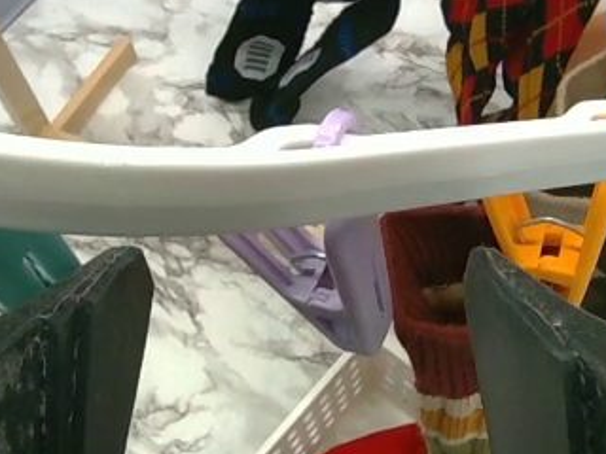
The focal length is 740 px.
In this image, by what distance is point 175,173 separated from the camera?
10.1 cm

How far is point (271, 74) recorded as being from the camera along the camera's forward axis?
26.17 inches

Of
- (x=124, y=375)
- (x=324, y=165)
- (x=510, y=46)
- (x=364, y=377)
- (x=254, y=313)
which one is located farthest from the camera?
(x=254, y=313)

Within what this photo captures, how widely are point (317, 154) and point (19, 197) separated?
41 mm

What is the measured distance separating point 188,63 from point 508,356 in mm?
667

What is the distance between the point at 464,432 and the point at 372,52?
55.0cm

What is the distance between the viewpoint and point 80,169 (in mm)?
98

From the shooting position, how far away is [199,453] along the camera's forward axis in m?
0.545

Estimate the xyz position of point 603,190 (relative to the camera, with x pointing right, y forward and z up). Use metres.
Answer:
(0.063, 0.152, 0.008)

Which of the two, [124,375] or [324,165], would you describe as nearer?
[324,165]

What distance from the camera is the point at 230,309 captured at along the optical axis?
0.599 m

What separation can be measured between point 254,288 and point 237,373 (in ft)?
0.233

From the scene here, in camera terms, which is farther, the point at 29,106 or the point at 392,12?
the point at 29,106

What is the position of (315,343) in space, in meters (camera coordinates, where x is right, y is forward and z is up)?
(0.010, 0.579, -0.089)

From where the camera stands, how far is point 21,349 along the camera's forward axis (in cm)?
9.6

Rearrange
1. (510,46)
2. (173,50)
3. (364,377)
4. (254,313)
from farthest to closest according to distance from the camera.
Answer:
(173,50) → (254,313) → (364,377) → (510,46)

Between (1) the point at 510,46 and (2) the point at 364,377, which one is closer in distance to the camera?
(1) the point at 510,46

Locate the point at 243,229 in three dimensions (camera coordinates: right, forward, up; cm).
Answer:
(-0.9, 11.1, 0.0)

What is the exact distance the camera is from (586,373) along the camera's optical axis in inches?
3.27

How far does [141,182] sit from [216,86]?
0.593 m

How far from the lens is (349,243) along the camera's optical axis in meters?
0.133

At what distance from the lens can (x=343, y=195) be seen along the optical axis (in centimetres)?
11.2

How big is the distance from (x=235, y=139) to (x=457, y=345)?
51.8cm
